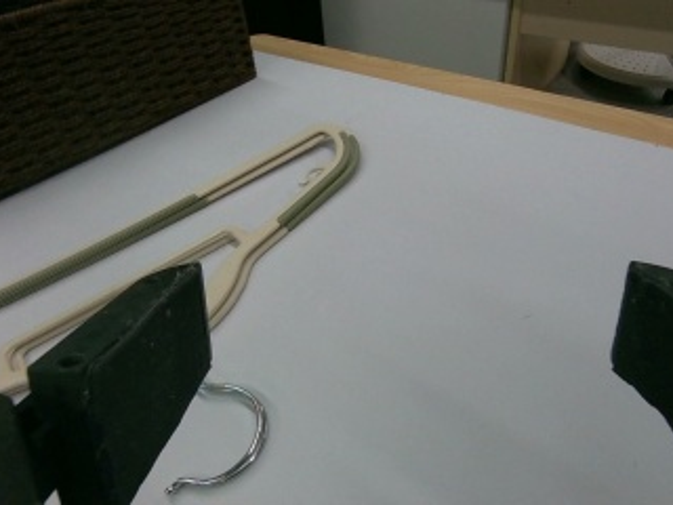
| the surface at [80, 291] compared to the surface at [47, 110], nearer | The surface at [80, 291] |
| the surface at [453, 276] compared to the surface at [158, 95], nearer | The surface at [453, 276] |
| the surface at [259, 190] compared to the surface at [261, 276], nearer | The surface at [261, 276] |
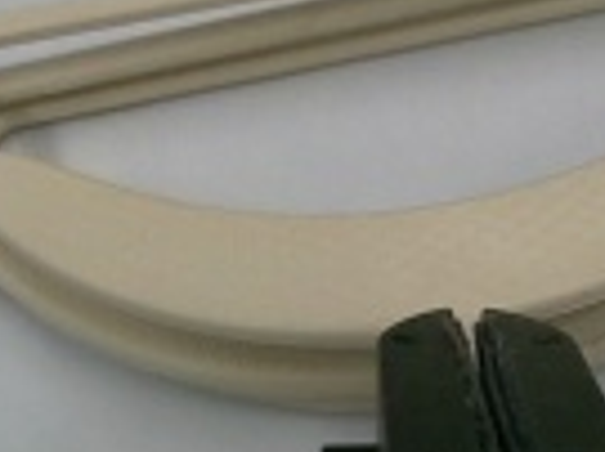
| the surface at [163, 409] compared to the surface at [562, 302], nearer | The surface at [562, 302] |
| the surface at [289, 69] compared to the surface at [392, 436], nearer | The surface at [392, 436] |
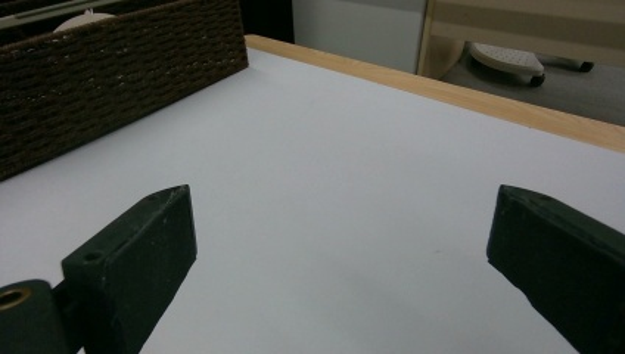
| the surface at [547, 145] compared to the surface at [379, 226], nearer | The surface at [379, 226] |
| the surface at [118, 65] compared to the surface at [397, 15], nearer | The surface at [118, 65] |
